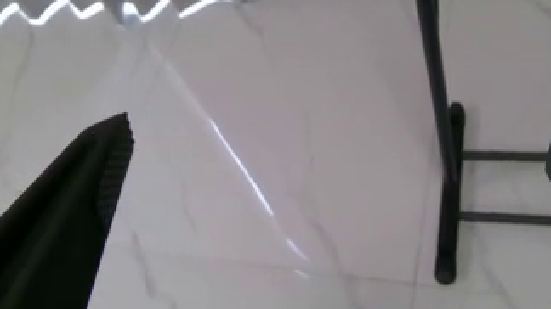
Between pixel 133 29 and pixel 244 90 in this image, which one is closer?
pixel 244 90

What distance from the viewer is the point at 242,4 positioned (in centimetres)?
162.3

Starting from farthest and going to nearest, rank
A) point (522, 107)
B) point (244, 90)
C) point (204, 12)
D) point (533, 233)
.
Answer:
point (204, 12), point (244, 90), point (522, 107), point (533, 233)

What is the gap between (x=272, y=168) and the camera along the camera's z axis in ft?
4.235

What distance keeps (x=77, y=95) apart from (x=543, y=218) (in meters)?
1.271

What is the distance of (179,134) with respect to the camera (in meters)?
1.432

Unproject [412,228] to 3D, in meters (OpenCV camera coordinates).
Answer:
(0.276, 0.149, 1.108)

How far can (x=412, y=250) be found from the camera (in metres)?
1.082

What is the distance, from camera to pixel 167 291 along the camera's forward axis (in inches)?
47.24

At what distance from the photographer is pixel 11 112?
5.483ft

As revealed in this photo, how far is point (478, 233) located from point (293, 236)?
14.79 inches

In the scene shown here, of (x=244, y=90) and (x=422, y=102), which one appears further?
(x=244, y=90)

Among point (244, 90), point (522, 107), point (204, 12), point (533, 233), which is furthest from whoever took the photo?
point (204, 12)

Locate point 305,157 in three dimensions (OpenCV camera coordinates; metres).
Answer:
(0.070, 0.006, 1.282)

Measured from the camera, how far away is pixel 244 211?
4.105ft

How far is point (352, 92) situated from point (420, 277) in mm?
491

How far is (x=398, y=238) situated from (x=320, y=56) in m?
0.548

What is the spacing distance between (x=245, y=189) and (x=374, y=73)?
1.394ft

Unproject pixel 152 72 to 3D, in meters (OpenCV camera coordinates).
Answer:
(-0.350, -0.235, 1.587)

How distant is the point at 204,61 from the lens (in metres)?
1.546

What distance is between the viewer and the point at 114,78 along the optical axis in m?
1.616

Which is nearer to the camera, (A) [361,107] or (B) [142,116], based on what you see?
(A) [361,107]

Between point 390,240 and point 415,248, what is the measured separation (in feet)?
0.176
